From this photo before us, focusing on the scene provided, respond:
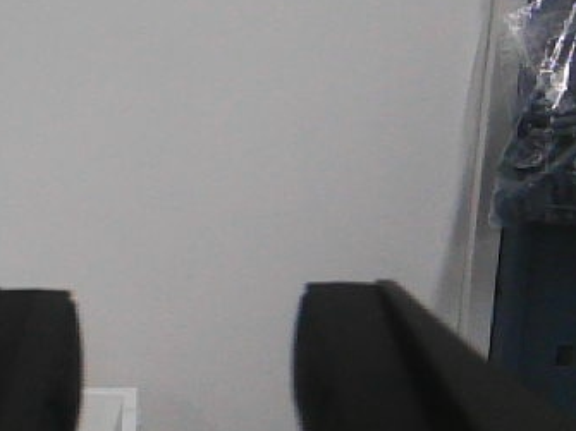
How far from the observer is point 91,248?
0.754 meters

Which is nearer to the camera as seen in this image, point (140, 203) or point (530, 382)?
point (140, 203)

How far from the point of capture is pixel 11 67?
70.4 centimetres

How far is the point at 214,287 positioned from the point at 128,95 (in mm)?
191

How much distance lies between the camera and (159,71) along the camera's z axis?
2.371 ft

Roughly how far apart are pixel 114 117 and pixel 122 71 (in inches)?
1.64

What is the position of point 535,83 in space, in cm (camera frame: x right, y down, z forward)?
(19.6, -10.7, 70.3)

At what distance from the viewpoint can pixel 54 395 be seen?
0.095 meters

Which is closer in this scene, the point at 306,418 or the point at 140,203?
the point at 306,418

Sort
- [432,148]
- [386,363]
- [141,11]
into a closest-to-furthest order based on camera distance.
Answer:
[386,363], [141,11], [432,148]

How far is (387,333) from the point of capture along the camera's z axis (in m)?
0.104

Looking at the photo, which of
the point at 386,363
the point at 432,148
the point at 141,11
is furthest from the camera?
the point at 432,148

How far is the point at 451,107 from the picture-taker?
0.767 m

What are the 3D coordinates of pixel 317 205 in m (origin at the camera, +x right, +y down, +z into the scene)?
(0.026, -0.009, 0.773)

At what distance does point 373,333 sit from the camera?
0.344ft

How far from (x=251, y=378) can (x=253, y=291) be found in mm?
83

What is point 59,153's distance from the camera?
729 millimetres

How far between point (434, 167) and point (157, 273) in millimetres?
264

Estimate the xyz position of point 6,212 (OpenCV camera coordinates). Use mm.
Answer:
(-248, -1, 735)

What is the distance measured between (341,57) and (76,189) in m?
0.260

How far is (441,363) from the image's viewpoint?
9.4 centimetres

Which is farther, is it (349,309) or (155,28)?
(155,28)

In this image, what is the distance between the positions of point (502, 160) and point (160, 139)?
28.3cm
